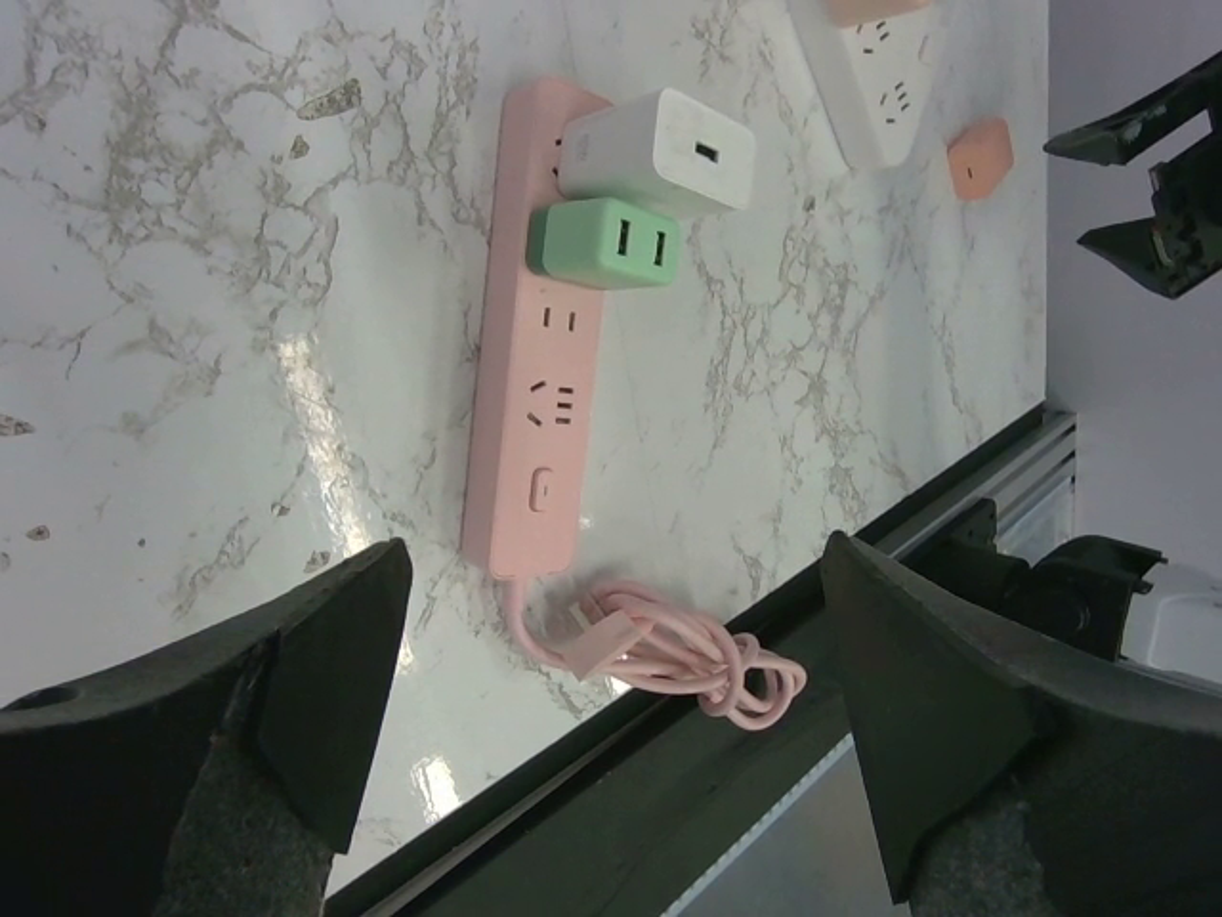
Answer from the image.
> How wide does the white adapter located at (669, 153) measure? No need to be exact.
~4 cm.
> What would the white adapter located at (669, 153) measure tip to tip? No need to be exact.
~8 cm.
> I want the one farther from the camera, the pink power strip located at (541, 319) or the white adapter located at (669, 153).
The pink power strip.
